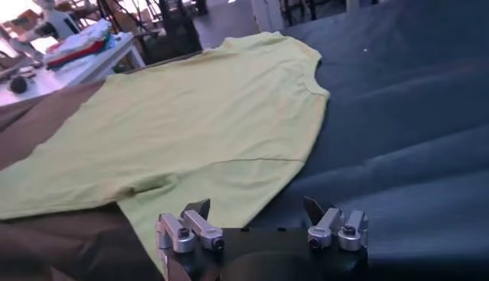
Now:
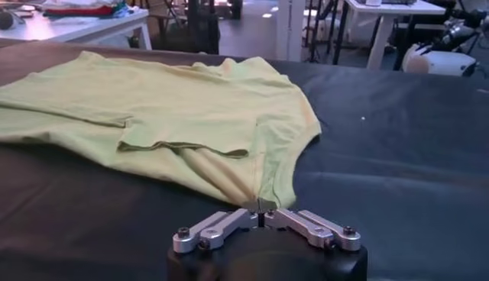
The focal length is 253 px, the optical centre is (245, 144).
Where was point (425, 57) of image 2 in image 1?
out of view
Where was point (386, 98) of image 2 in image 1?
[378, 28]
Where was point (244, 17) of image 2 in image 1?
[211, 9]
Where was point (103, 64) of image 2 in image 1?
[126, 87]
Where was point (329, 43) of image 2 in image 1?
[302, 4]
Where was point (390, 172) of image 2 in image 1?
[401, 80]
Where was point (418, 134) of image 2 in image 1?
[414, 46]
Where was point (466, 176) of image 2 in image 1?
[463, 62]
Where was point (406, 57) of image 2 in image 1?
out of view
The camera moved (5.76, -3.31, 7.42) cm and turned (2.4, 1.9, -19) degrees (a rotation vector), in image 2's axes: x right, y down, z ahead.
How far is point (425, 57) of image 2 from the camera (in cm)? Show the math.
In image 1: out of view, so can't triangulate
Depth ≈ 223.6 cm
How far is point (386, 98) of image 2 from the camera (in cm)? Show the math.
In image 1: (378, 28)
Lens distortion: small
Corrected for the turn = (378, 28) rotated by (-2.4, -1.9, 19) degrees = (393, 89)
Shift in y = 89 − 98 = -9 px, too small to triangulate
Depth ≈ 43.2 cm
